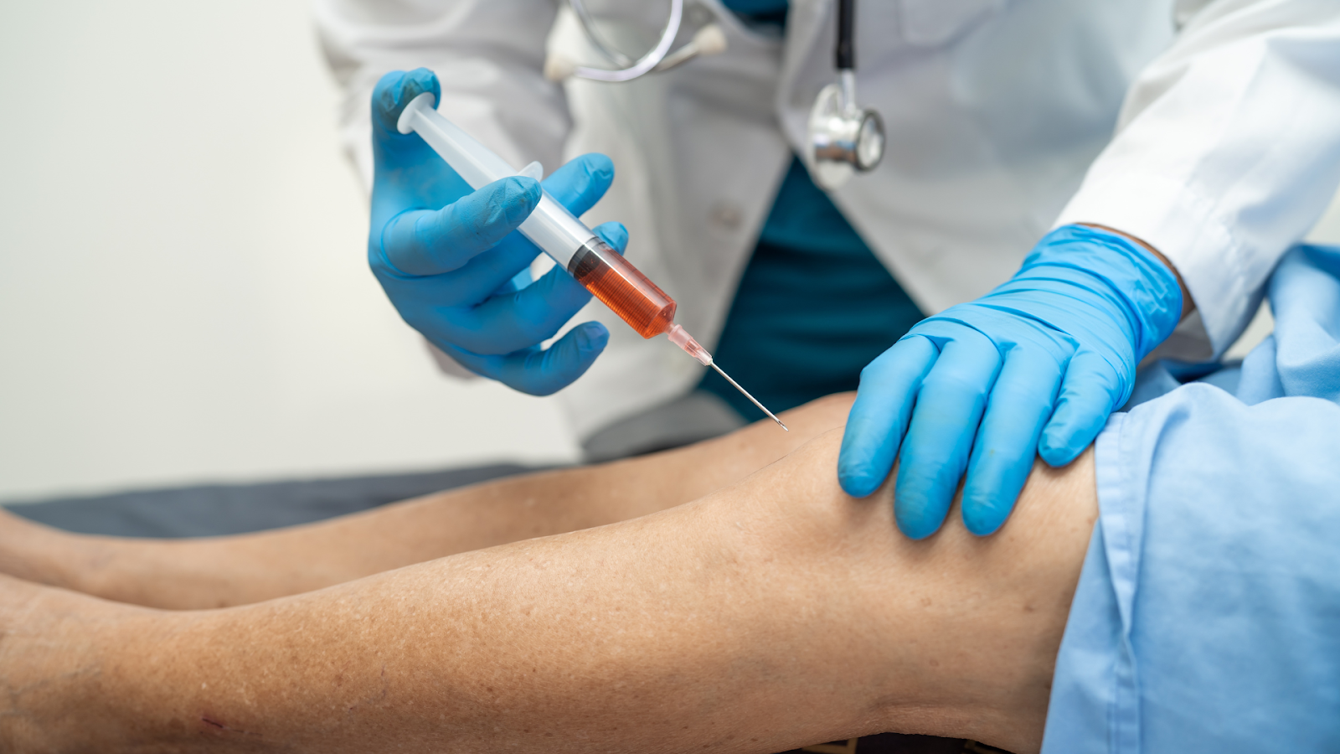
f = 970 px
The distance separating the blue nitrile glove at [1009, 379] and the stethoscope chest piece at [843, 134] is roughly 21.5 centimetres.
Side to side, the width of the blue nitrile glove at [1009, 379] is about 8.7 centimetres.
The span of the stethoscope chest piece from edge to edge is 4.7 centimetres.
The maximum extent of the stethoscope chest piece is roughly 7.0 centimetres.
